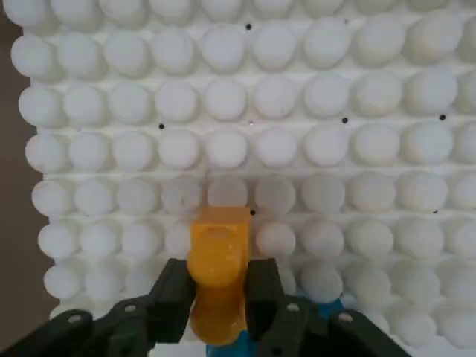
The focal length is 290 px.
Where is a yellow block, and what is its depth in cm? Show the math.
Position in the image: (217, 279)
Edges: (190, 275), (245, 275)
Span in pixels = 245 − 190 = 55 px
Real span ≈ 2.5 cm
Depth = focal length × real span / span in pixels = 290 × 2.5 / 55 = 13.2 cm
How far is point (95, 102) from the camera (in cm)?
18.8
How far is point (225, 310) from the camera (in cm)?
12.7
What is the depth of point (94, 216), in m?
0.206
